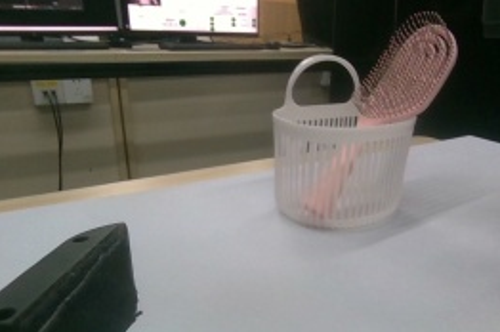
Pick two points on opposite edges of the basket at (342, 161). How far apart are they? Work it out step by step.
True span: about 12.2 cm
Edges: (273, 131), (406, 157)
Span in the image = sqrt((406 - 273)^2 + (157 - 131)^2) = 136 px
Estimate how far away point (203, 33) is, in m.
1.78
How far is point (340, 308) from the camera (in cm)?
27.0
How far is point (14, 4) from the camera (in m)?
1.43
